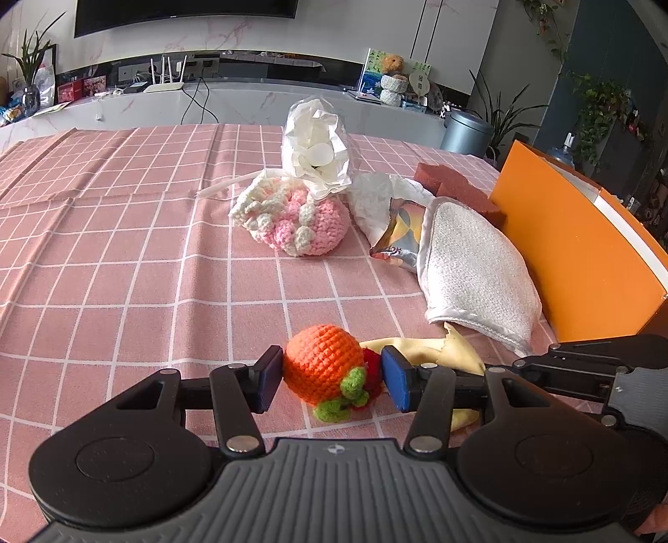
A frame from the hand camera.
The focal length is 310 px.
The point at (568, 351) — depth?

Around 0.136 metres.

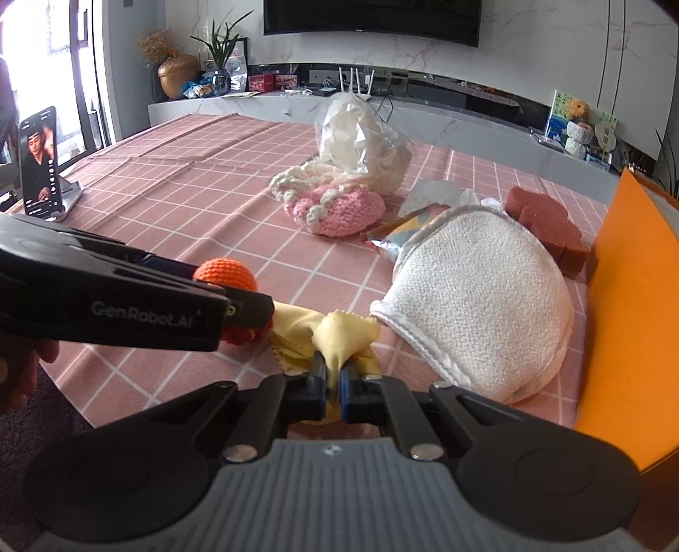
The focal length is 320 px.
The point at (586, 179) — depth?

Around 1.082 metres.

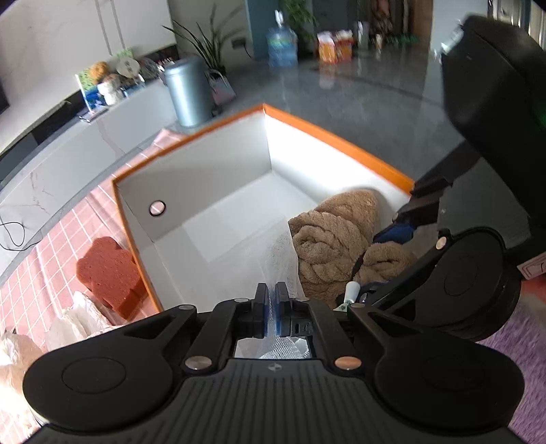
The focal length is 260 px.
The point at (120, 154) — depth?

Around 1.249 metres.

